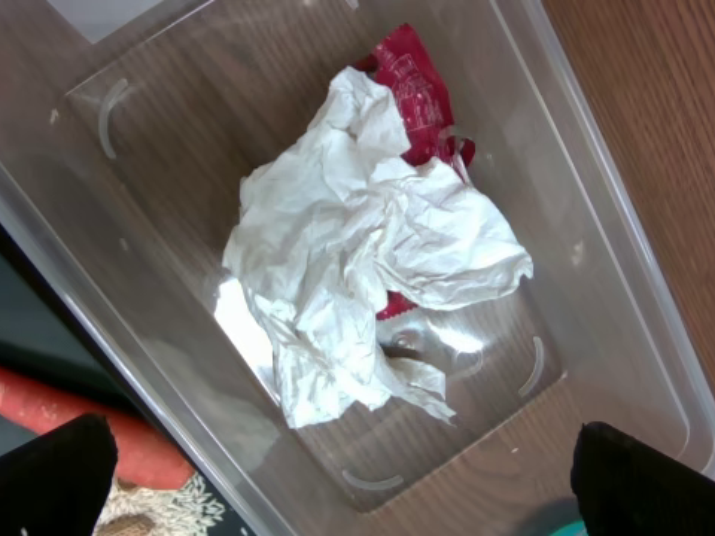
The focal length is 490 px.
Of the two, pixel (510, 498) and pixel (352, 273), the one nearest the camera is pixel (352, 273).
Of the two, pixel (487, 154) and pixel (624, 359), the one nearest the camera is pixel (487, 154).
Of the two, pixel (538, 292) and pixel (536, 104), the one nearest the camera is pixel (536, 104).
